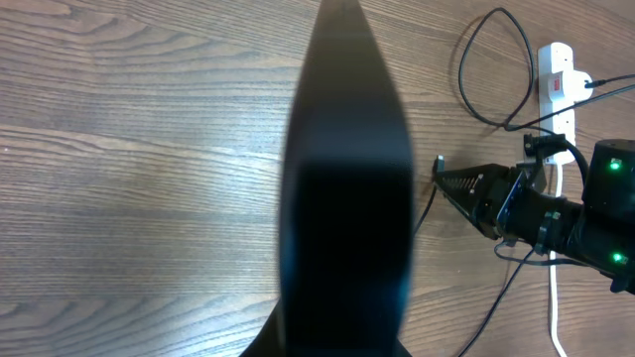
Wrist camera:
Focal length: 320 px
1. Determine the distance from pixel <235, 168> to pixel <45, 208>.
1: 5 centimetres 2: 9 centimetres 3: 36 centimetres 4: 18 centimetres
4
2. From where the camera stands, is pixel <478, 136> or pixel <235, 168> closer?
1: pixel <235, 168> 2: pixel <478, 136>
1
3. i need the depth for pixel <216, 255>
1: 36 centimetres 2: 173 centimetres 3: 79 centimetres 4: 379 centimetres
1
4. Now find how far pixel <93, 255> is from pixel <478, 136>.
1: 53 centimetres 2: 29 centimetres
1
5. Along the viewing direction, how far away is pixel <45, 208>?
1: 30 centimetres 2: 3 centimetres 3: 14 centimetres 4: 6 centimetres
1
